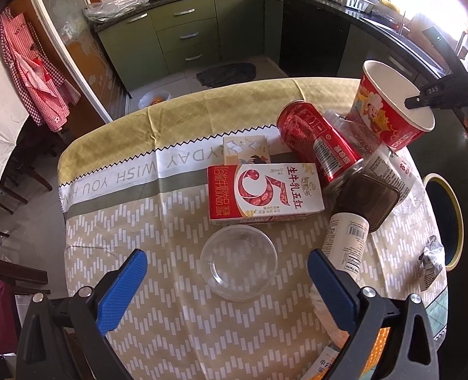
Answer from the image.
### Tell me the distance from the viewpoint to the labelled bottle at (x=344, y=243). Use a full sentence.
By my estimate, the labelled bottle at (x=344, y=243) is 6.2 inches from the camera.

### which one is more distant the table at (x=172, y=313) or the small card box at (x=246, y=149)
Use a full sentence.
Of the pair the table at (x=172, y=313) and the small card box at (x=246, y=149), the one farther out is the small card box.

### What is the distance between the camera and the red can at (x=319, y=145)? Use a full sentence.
Measured from the camera, the red can at (x=319, y=145) is 7.3 inches away.

